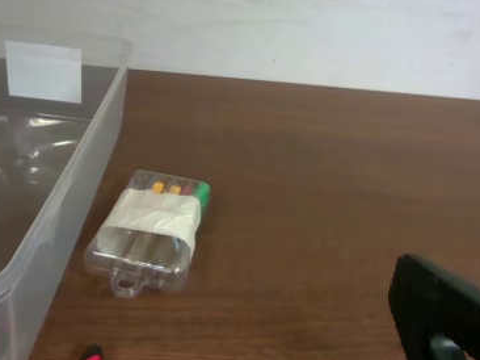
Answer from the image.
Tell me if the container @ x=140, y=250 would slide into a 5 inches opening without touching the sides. yes
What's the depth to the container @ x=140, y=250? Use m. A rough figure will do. I'd say 0.32 meters.
